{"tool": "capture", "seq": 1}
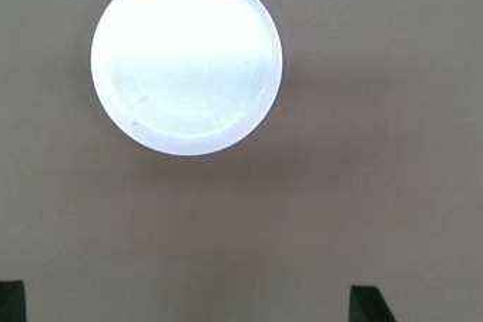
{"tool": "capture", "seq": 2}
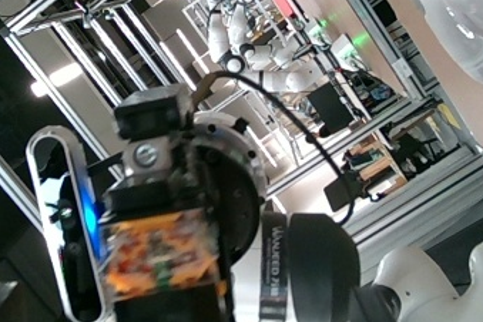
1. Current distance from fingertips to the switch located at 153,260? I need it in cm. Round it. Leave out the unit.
12
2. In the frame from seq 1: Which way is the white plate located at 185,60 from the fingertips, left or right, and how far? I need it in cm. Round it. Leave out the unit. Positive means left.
+3
